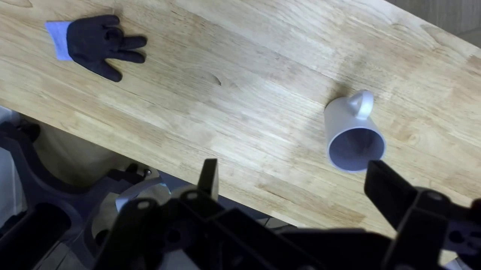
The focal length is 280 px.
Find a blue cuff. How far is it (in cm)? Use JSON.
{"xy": [55, 27], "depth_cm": 51.6}
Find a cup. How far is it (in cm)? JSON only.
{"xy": [356, 141], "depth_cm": 49.2}
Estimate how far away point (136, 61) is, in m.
0.52
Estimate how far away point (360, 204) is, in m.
0.64
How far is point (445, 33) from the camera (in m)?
0.43
